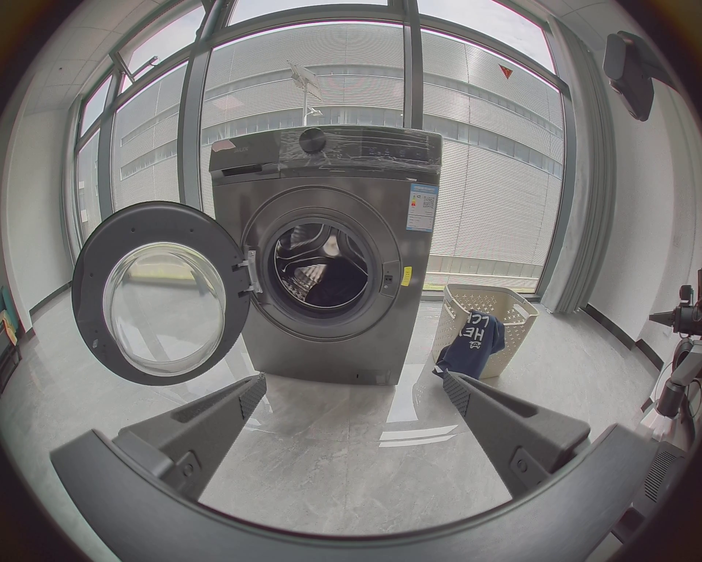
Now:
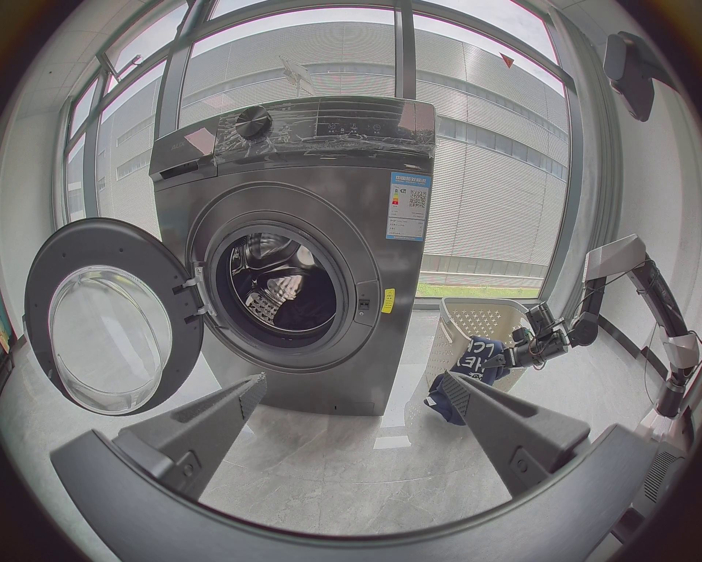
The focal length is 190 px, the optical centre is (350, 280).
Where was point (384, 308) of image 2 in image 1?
[403, 282]
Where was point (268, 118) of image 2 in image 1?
[324, 139]
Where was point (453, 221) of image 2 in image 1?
[456, 222]
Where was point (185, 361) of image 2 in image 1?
[233, 331]
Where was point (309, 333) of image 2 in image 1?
[338, 308]
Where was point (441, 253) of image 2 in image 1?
[444, 254]
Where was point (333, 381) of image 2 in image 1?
[359, 348]
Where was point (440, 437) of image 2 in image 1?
[447, 404]
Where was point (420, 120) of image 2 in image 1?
[431, 147]
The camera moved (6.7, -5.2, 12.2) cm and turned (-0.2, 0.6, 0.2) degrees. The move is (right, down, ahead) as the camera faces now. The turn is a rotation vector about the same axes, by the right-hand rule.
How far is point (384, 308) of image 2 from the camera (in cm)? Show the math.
In image 1: (403, 282)
Lens distortion: small
Corrected for the turn = (403, 282) rotated by (0.2, -0.6, -0.2) degrees = (401, 281)
Parallax in y = 281 - 308 = -27 px
Pixels from centre = 281 - 280 = 1 px
Depth = (focal length * move down - pixels from centre * move ahead) / parallax = (190 * (-5.2) - 1 * 12.2) / (-27) = (-988 - 12.2) / (-27) = -1000.2 / (-27) = 37.0 cm
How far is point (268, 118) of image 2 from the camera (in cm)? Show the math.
In image 1: (324, 139)
Lens distortion: too large to triangulate
Depth: about 22.7 cm
